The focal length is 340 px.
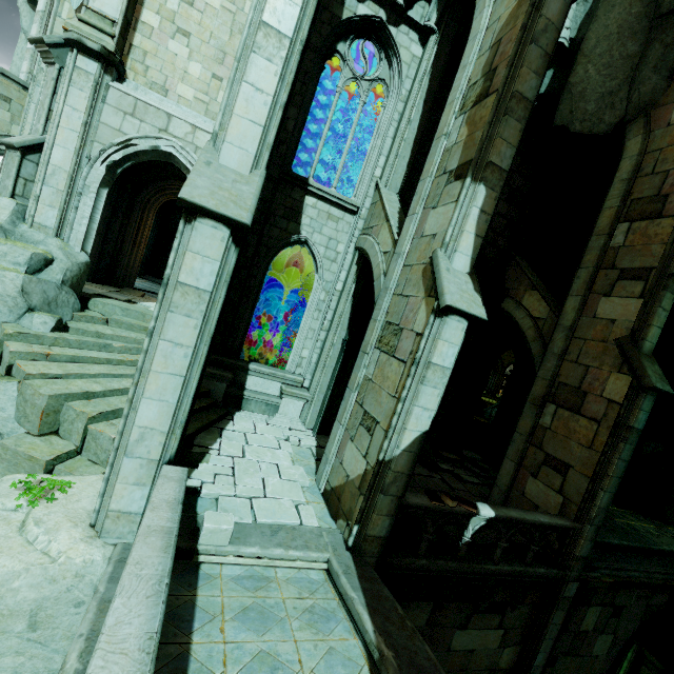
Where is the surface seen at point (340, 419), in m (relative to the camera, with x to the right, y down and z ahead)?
(0.09, 2.02, 8.22)

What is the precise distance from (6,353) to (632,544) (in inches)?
629

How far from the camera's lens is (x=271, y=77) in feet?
15.8

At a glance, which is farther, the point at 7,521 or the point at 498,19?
the point at 498,19

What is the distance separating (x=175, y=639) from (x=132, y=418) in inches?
107

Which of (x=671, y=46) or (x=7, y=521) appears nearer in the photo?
(x=7, y=521)

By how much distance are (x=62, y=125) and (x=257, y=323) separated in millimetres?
11898

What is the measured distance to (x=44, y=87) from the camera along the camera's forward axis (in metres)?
8.63

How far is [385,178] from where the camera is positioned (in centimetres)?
1095

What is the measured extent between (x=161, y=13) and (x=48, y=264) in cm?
720

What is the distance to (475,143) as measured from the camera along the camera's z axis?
6430mm

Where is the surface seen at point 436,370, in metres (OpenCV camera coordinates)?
(1.77, 0.59, 6.00)

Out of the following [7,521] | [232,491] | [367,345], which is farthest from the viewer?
[367,345]

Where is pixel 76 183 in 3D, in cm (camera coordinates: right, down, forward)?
(-664, -390, 859)

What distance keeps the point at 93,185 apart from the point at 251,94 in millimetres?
6497

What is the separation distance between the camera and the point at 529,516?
7660mm

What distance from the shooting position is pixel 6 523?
461cm

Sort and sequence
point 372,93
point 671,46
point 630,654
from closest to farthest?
1. point 671,46
2. point 630,654
3. point 372,93

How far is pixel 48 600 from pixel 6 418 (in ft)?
13.2

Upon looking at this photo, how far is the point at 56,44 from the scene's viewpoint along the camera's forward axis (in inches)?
325

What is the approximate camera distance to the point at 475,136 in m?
6.50

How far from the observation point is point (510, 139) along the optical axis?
6.11 m

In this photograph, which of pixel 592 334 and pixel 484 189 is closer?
pixel 484 189
